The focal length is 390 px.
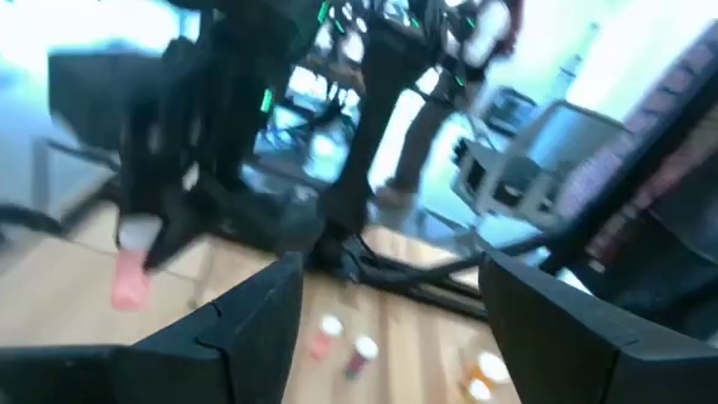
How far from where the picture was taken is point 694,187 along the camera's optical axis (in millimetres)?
2142

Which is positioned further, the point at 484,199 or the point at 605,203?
the point at 484,199

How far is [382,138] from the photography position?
53.1 cm

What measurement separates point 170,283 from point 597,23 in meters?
4.978

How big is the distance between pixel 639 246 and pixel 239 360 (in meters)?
2.805

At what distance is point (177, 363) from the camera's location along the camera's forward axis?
46mm

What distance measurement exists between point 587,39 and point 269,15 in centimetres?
500.4

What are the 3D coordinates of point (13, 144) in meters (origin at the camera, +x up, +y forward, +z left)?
(0.269, 1.821, 1.631)

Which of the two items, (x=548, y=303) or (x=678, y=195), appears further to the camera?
(x=678, y=195)

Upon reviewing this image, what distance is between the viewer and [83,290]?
1.437 feet

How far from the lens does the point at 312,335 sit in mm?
567

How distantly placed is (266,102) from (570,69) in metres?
4.986

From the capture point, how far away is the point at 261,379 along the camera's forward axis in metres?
0.073

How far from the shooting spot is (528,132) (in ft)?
6.412

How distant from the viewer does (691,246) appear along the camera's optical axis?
6.801ft

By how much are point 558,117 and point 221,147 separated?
192.5 centimetres

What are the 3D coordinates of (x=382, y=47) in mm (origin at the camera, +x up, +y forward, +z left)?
(175, 445, -27)

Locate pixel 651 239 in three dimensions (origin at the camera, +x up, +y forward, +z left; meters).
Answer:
(-0.217, 2.257, -1.689)

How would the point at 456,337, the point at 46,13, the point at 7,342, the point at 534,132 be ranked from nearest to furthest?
the point at 7,342 → the point at 456,337 → the point at 534,132 → the point at 46,13

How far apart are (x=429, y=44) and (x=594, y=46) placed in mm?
4754

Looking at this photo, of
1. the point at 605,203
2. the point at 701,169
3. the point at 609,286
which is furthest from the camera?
the point at 609,286

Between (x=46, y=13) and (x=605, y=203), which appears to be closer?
(x=605, y=203)

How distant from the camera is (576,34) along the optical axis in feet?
13.863
